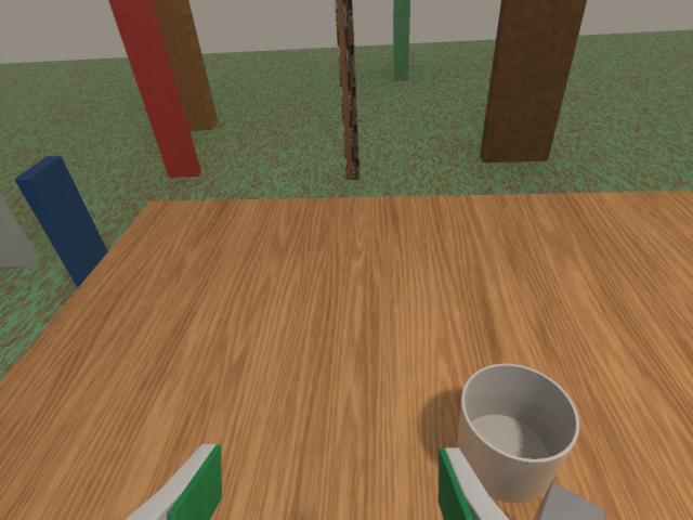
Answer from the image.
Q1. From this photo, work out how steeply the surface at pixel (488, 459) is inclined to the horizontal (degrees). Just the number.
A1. 88

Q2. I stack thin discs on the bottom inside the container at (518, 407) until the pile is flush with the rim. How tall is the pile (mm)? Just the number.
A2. 50

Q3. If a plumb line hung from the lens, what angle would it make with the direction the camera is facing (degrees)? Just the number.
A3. 52

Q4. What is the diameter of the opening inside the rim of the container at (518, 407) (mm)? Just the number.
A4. 61

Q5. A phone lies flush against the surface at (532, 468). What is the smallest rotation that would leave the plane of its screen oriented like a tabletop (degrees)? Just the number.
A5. 88

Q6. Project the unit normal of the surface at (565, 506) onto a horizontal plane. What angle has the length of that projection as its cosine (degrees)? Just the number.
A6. 90

